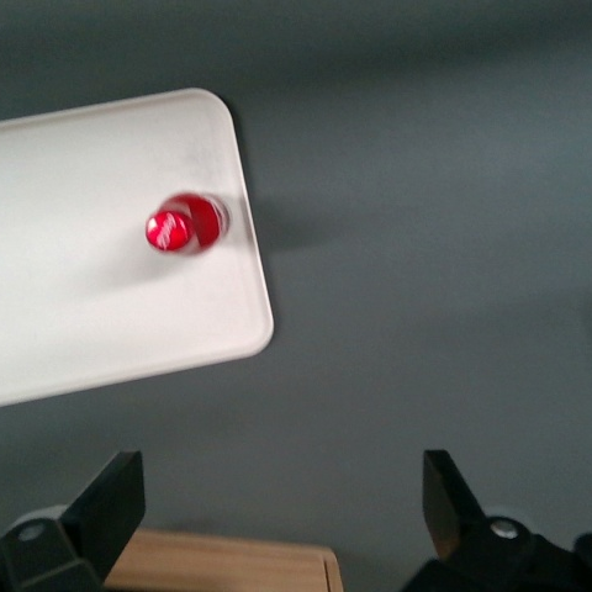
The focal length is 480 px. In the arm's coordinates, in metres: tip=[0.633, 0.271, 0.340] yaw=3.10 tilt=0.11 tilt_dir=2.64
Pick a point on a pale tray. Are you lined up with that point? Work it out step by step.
Pale tray: pixel (30, 284)
Going straight down, the gripper lands at: (265, 289)
Error right in the picture ≈ -0.233 m
Error up in the picture ≈ 0.014 m
Picture right, in the arm's axes = (cos(yaw), sin(yaw)) = (cos(3.10), sin(3.10)) = (-0.999, 0.042)
Picture up, in the arm's axes = (-sin(yaw), cos(yaw)) = (-0.042, -0.999)
Move = error right · picture right + error up · picture up = -0.233 · (-0.999, 0.042) + 0.014 · (-0.042, -0.999) = (0.232, -0.024) m
Target = tip + move = (0.633, 0.271) + (0.232, -0.024) = (0.865, 0.247) m
Distance to move = √(0.232² + (-0.024)²) = 0.233 m
Lined up (within 0.02 m)? 0.233 ≥ 0.02, so no
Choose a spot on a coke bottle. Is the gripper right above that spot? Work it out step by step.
Coke bottle: pixel (185, 225)
Going straight down, the gripper lands at: (265, 289)
Error right in the picture ≈ -0.050 m
Error up in the picture ≈ 0.072 m
Picture right, in the arm's axes = (cos(yaw), sin(yaw)) = (cos(3.10), sin(3.10)) = (-0.999, 0.042)
Picture up, in the arm's axes = (-sin(yaw), cos(yaw)) = (-0.042, -0.999)
Move = error right · picture right + error up · picture up = -0.050 · (-0.999, 0.042) + 0.072 · (-0.042, -0.999) = (0.047, -0.074) m
Target = tip + move = (0.633, 0.271) + (0.047, -0.074) = (0.680, 0.197) m
Distance to move = √(0.047² + (-0.074)²) = 0.088 m
Lined up (within 0.02 m)? 0.088 ≥ 0.02, so no
